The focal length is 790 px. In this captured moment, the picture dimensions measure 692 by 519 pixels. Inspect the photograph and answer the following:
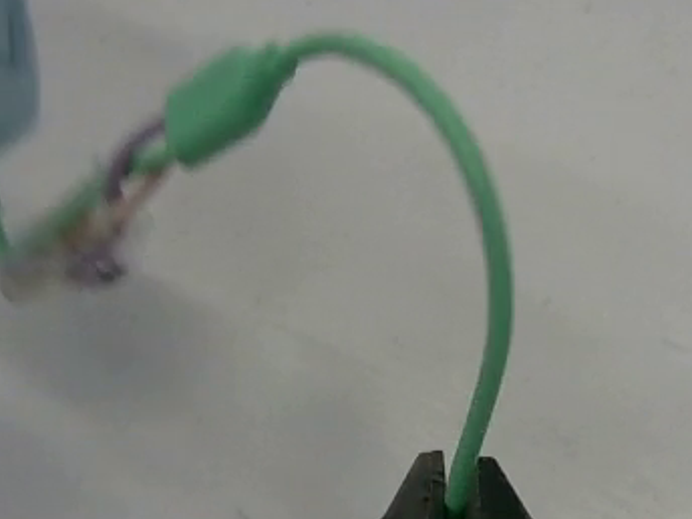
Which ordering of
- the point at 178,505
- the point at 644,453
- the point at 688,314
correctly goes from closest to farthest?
1. the point at 644,453
2. the point at 688,314
3. the point at 178,505

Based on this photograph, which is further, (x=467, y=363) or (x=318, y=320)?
(x=318, y=320)

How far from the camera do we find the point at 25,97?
229mm

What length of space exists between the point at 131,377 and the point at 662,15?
336 millimetres

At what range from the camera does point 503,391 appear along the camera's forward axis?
0.342 metres

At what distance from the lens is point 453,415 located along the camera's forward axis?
0.344m

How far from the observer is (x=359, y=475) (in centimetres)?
34.3

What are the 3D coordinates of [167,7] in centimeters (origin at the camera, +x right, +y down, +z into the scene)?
(-11.0, -15.8, 53.8)

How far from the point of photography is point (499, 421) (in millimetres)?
336

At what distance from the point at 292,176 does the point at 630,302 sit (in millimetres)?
193

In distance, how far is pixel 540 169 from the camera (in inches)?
15.56

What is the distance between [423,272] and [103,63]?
0.869 feet

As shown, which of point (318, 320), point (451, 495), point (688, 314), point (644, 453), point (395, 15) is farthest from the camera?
point (395, 15)

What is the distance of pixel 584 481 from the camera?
31.2 centimetres

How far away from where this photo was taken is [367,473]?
1.125ft

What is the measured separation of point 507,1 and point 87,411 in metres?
0.317

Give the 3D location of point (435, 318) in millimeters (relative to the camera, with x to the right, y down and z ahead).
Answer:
(42, 28, 371)

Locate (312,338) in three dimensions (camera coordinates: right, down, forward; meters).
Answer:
(-0.015, 0.038, 0.385)

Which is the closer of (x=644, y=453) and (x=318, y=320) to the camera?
(x=644, y=453)

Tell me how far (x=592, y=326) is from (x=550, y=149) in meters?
0.102

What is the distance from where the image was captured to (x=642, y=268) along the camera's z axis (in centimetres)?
35.2

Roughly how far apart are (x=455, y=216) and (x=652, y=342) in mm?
117

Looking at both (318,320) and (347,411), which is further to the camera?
(318,320)
